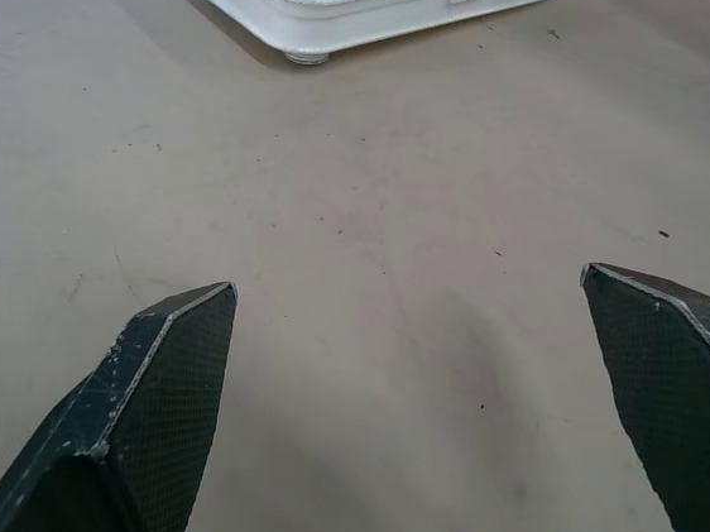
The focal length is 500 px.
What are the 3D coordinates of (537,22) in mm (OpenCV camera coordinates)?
(98, -132, 264)

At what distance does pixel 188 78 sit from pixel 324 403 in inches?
5.53

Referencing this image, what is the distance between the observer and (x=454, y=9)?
0.235 meters

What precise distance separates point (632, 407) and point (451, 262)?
3.09 inches

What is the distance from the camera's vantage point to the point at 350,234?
154 millimetres

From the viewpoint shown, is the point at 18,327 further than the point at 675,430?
Yes

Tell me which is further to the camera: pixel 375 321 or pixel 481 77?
pixel 481 77

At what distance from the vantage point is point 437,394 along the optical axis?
0.408 ft

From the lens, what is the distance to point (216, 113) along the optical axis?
0.598 ft

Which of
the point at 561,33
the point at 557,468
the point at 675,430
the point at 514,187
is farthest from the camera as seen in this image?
the point at 561,33

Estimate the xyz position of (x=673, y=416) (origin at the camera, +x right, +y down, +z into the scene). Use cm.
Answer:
(4.6, 2.2, 6.9)

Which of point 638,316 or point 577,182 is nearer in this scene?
point 638,316

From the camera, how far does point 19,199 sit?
5.74 inches

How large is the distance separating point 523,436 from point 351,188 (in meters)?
0.092

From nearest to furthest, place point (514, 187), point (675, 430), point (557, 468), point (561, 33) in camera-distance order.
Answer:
point (675, 430) < point (557, 468) < point (514, 187) < point (561, 33)

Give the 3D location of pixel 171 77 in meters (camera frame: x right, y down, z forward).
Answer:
(-0.071, -0.072, 0.192)

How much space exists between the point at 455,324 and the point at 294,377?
0.155ft

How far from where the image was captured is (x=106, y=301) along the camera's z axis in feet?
0.421

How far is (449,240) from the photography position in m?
0.158

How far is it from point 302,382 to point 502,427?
50 millimetres

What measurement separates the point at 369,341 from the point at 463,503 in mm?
45

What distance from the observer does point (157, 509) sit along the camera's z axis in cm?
6.5

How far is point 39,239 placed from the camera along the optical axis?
138 mm
